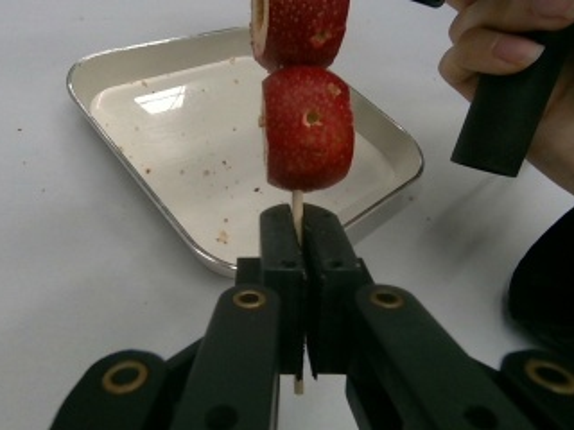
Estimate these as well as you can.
1. How far is the skewer at pixel [296, 208] from me, looking through this camera? In centimeters, please.
It's roughly 9.6 cm from the lens.
2. Along the viewing direction, how far away is the surface at [417, 61]? In centimeters, please.
That's 34.4 cm.
3. From the camera, how far is the surface at [237, 249]? In centimeters, please.
16.6 cm, roughly.
4. Find the depth of the surface at [373, 387]. In centimeters, please.
Close to 6.8 cm.
